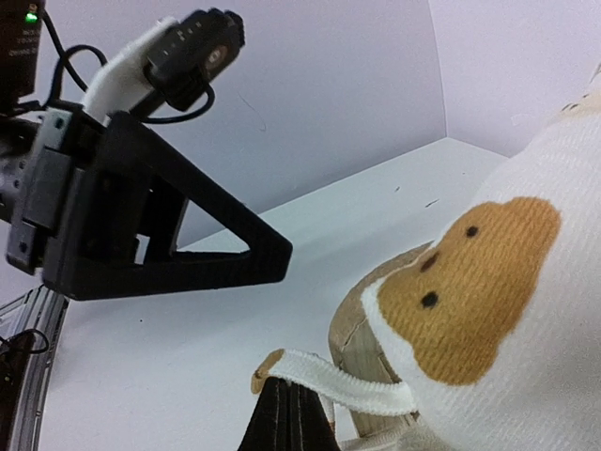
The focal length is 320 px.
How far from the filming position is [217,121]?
1.433 ft

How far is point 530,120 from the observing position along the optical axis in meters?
0.380

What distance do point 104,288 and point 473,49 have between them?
0.577 metres

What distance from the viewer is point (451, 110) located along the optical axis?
55.0 centimetres

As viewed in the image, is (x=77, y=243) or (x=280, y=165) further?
(x=280, y=165)

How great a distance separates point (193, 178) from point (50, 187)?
0.053 metres

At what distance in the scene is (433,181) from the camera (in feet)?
1.400

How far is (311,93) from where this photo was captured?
472 millimetres

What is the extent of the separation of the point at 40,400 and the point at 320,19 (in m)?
0.633

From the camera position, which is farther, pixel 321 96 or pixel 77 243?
pixel 321 96

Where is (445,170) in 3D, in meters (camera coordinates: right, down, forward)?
(0.228, -0.084, 0.446)

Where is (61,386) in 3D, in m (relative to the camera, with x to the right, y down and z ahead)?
(-0.264, 0.182, 0.269)

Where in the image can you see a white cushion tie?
[343, 383]

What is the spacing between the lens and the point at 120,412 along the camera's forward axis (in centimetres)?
23.4

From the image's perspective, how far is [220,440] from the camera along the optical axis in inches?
7.85

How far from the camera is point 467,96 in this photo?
0.492 meters

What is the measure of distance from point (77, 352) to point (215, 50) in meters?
0.371
